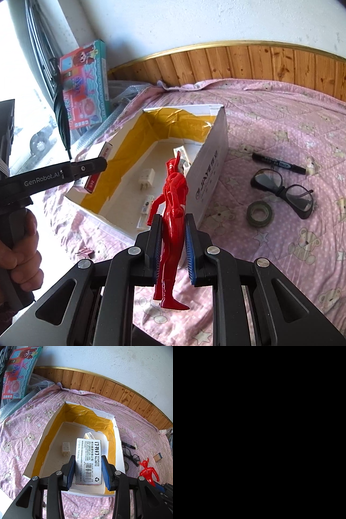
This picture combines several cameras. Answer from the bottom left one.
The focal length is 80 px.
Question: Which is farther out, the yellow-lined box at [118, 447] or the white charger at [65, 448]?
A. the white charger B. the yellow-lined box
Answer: A

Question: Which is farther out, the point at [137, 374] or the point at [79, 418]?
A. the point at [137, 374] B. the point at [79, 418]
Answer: A

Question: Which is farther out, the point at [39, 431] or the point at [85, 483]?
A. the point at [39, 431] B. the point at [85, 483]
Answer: A

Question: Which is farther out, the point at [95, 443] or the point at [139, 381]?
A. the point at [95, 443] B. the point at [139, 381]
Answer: B

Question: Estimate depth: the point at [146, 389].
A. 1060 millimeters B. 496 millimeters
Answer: B

